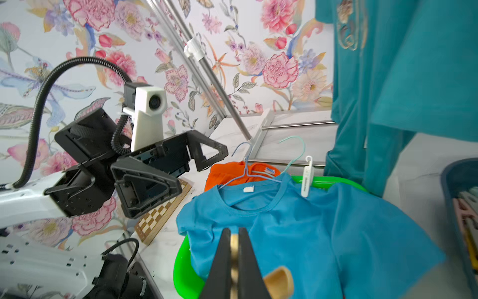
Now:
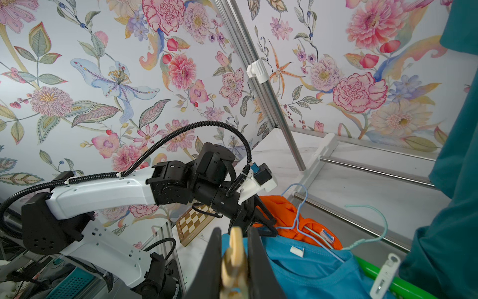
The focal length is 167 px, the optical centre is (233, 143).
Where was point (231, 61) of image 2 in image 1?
[172, 58]
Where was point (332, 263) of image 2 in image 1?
[275, 187]
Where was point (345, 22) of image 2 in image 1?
[259, 13]
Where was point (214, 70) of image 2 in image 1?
[156, 67]
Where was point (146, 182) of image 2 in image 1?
moved
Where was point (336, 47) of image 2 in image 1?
[257, 34]
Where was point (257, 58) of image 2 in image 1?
[191, 37]
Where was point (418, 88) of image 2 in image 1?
[314, 58]
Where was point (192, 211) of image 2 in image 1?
[151, 210]
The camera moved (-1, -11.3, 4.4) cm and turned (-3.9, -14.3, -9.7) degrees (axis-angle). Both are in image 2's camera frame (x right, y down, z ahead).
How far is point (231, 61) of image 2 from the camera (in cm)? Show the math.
In image 1: (172, 58)
Lens distortion: small, but non-square pixels can throw off triangulation
Depth by eye ≈ 80.8 cm
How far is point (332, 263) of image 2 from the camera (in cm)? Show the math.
In image 1: (275, 187)
Lens distortion: small, but non-square pixels can throw off triangulation
Depth by eye ≈ 30.1 cm
